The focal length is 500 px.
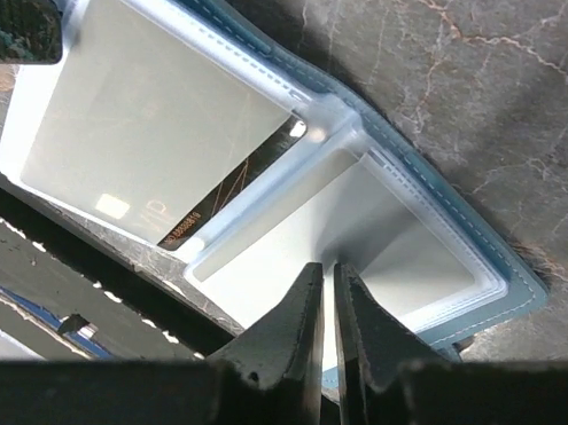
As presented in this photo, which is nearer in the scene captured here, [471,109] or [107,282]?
[471,109]

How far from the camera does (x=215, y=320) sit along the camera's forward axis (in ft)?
0.721

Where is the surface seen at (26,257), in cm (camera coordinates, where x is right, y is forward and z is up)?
(-12.5, 25.6, -2.2)

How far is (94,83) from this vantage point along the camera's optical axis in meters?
0.127

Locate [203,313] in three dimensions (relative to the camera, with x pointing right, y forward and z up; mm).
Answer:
(-34, 221, -44)

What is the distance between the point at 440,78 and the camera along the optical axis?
0.363 ft

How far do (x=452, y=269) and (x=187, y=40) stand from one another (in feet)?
0.295

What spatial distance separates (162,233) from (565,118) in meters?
0.123

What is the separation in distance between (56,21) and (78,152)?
1.78 inches

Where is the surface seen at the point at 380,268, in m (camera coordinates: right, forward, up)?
(0.028, 0.143, -0.016)

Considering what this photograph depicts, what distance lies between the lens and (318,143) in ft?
0.413

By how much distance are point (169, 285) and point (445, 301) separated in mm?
122

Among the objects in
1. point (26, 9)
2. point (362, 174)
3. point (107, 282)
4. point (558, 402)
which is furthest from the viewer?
point (107, 282)

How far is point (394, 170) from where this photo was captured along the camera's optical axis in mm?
122

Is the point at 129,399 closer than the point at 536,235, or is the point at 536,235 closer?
the point at 129,399

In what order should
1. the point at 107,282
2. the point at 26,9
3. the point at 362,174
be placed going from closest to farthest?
the point at 26,9 < the point at 362,174 < the point at 107,282

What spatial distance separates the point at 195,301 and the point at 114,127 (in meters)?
0.099

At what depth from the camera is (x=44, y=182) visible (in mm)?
160

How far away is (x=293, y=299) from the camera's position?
0.109 metres

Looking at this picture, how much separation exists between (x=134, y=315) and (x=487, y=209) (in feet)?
0.591

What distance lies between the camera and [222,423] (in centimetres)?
3.4

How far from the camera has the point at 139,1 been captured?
0.110m
